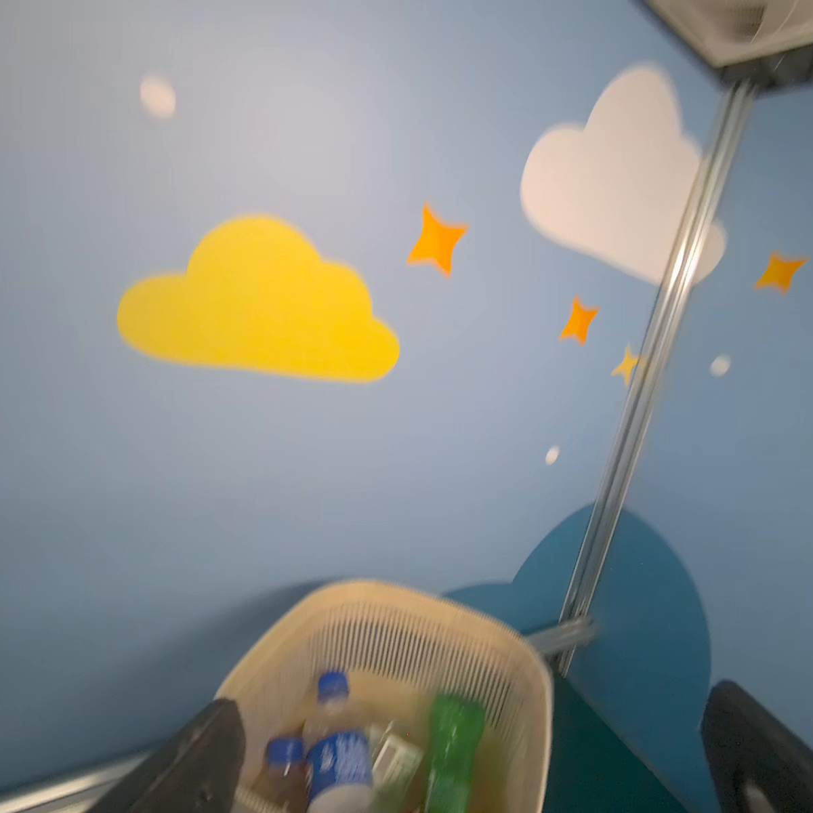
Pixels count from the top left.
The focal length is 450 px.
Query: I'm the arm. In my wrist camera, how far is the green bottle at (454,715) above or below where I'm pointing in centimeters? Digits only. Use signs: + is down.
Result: 34.4
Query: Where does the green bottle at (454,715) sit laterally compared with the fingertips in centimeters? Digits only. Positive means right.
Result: -0.8
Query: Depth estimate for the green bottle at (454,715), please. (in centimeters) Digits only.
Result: 45.3
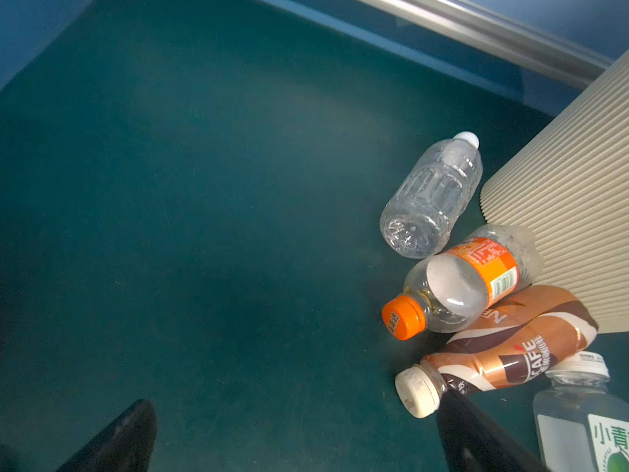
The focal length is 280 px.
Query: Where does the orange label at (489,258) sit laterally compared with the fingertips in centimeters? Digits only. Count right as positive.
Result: 16.7
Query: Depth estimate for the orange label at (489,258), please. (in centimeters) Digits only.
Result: 23.1
